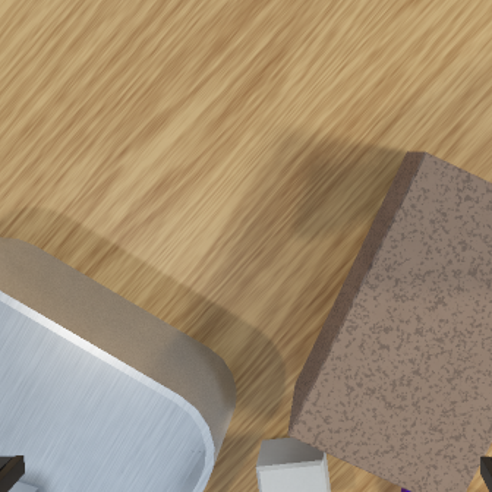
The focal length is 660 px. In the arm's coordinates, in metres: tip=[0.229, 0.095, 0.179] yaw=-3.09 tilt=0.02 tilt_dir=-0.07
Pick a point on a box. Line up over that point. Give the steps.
Box: at (437, 327)
Going straight down, the gripper lands at: (291, 306)
Error right in the image ~ 0.056 m
Error up in the image ~ 0.006 m, ignoring height (the point only appears below the landing spot because of the viewpoint)
Image right, in the arm's axes = (cos(yaw), sin(yaw)) = (cos(-3.09), sin(-3.09)) = (-0.999, -0.052)
Image up, in the arm's axes = (-sin(yaw), cos(yaw)) = (0.052, -0.999)
Move = error right * image right + error up * image up = 0.056 * (-0.999, -0.052) + 0.006 * (0.052, -0.999) = (-0.056, -0.009) m
Target = tip + move = (0.229, 0.095) + (-0.056, -0.009) = (0.173, 0.086) m
Length of the move = sqrt((-0.056)**2 + (-0.009)**2) = 0.057 m
Lined up before the move (within 0.02 m)? 0.057 >= 0.02, so no
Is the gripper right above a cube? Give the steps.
Cube: at (292, 467)
Going straight down, the gripper lands at: (291, 306)
Error right in the image ~ 0.002 m
Error up in the image ~ -0.061 m
Image right, in the arm's axes = (cos(yaw), sin(yaw)) = (cos(-3.09), sin(-3.09)) = (-0.999, -0.052)
Image up, in the arm's axes = (-sin(yaw), cos(yaw)) = (0.052, -0.999)
Move = error right * image right + error up * image up = 0.002 * (-0.999, -0.052) + (-0.061) * (0.052, -0.999) = (-0.005, 0.061) m
Target = tip + move = (0.229, 0.095) + (-0.005, 0.061) = (0.224, 0.156) m
Length of the move = sqrt((-0.005)**2 + 0.061**2) = 0.061 m
Lined up (within 0.02 m)? 0.061 >= 0.02, so no
